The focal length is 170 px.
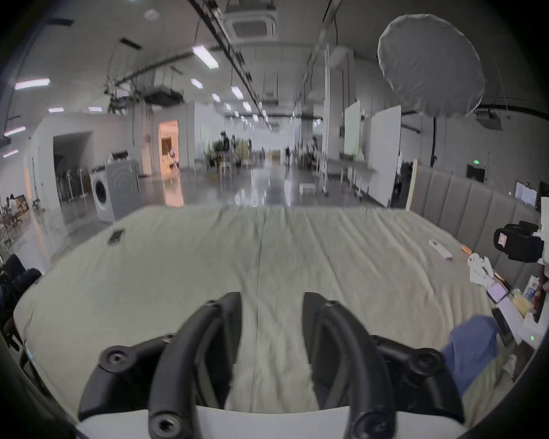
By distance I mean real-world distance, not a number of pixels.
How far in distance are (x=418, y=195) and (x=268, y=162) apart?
20.495 ft

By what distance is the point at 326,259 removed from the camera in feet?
1.728

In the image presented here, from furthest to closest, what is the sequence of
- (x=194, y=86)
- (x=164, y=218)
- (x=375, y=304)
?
1. (x=194, y=86)
2. (x=164, y=218)
3. (x=375, y=304)

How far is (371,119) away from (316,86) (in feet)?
13.536

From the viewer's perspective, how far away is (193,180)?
466.3 centimetres

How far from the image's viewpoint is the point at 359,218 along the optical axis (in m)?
0.862

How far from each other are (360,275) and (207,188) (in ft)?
12.646

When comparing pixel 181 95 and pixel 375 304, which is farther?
pixel 181 95

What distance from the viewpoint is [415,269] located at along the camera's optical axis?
44.9cm

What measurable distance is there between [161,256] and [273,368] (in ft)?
1.598

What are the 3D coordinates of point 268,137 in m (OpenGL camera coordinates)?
(-0.257, 3.505, -6.809)

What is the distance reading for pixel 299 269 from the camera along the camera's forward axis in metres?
0.482

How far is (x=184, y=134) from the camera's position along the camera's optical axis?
5.802 meters

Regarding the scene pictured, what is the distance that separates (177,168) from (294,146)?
5.076 m

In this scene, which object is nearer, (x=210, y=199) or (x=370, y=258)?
(x=370, y=258)

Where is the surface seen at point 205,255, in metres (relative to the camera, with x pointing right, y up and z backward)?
(-0.225, -0.118, -0.528)

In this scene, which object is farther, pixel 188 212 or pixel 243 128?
pixel 243 128

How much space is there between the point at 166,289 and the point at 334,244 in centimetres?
56.6

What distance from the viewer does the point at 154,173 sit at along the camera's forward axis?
602.5cm

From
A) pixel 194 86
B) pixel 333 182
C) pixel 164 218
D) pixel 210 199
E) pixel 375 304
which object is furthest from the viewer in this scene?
pixel 194 86

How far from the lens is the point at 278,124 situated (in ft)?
21.785

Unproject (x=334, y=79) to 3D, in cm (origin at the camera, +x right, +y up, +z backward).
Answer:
(211.3, 488.4, -444.1)

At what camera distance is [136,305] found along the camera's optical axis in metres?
0.297
